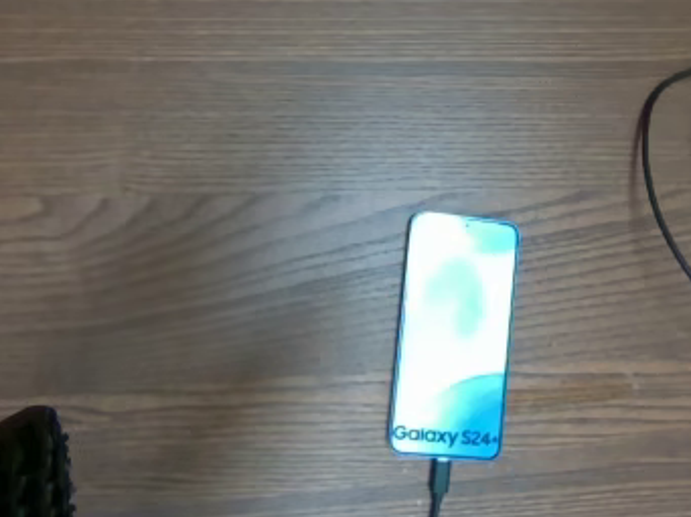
Next: overall length of the phone. Tell me briefly.

Roughly 157 millimeters at its longest.

